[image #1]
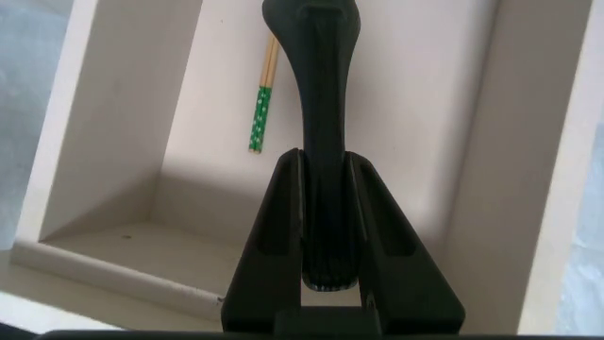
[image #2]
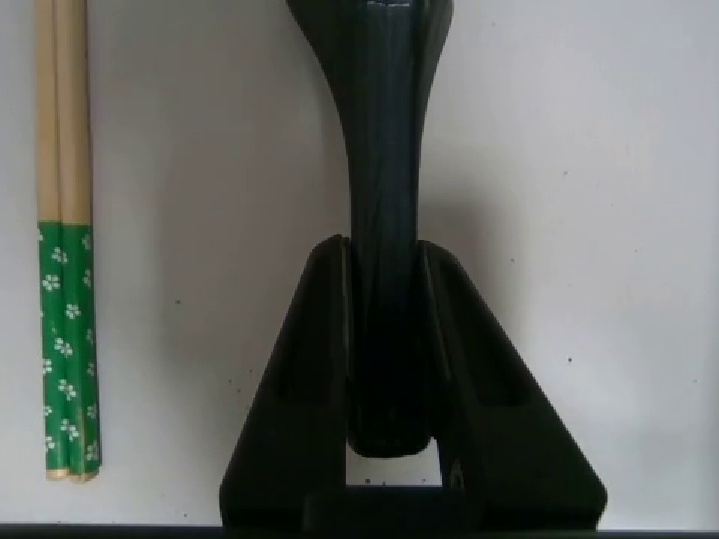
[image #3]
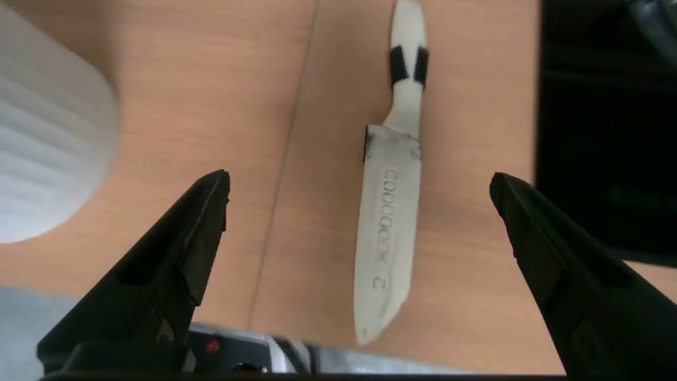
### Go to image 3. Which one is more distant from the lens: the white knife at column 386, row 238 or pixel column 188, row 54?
pixel column 188, row 54

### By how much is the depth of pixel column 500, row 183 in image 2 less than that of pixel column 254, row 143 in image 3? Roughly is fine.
140mm

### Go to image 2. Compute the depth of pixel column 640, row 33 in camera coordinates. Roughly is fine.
150mm

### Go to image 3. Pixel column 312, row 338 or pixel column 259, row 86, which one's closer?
pixel column 312, row 338

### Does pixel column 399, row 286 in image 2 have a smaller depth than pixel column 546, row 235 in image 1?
yes

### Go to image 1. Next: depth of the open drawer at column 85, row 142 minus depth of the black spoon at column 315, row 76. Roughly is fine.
116mm

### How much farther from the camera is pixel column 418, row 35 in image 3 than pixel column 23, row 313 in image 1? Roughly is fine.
120mm

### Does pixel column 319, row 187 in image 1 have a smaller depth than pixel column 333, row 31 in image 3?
yes

